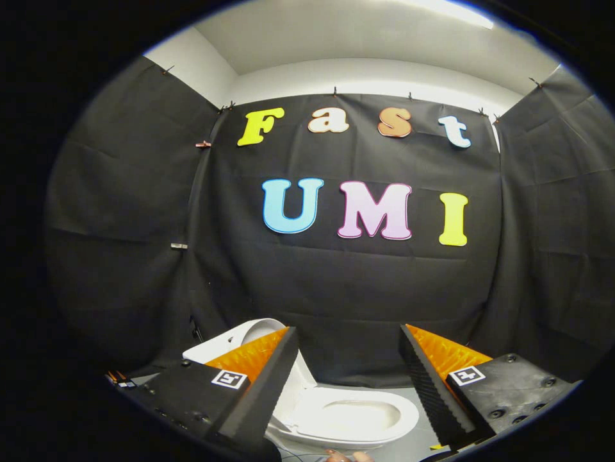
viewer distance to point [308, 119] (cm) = 119.2
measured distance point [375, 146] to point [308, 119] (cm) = 50.4
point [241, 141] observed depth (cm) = 127.6
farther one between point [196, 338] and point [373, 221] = point [196, 338]
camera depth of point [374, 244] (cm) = 94.1
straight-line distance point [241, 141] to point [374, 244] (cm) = 115.0
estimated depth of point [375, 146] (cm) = 104.9
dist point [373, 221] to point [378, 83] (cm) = 132.7
